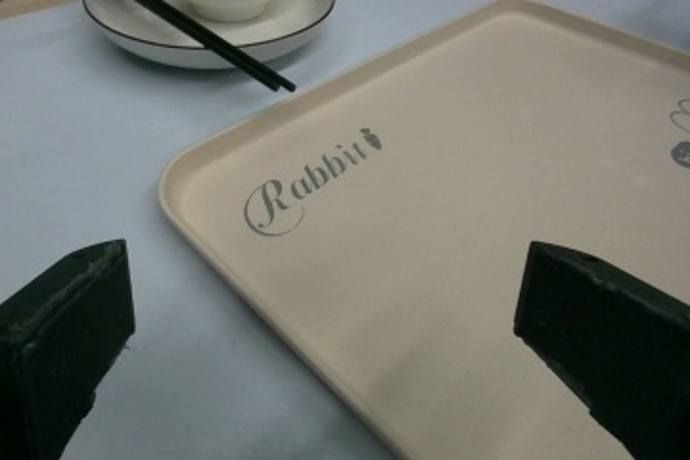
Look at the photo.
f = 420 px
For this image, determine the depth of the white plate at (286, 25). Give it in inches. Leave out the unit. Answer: 12.5
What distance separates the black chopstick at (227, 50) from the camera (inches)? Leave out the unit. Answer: 9.5
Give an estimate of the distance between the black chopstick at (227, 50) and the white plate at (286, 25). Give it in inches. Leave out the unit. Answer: 3.9
